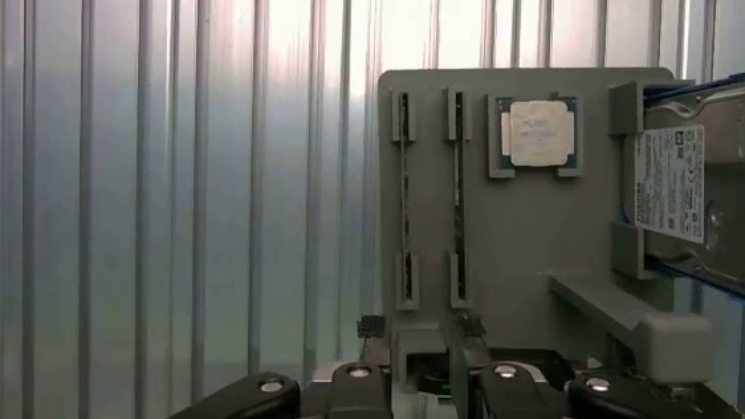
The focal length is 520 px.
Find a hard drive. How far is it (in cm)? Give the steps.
Pixel: (724, 214)
Endpoints: (716, 82), (723, 288)
Size in the image = √((723 - 716)² + (288 - 82)²) = 206 px
Physical size ≈ 10.2 cm
Depth = focal length · physical size / size in the image = 520 · 10.2 / 206 = 25.7 cm
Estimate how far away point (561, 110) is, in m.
0.346
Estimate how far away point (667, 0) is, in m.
0.368
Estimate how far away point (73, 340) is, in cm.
36.2
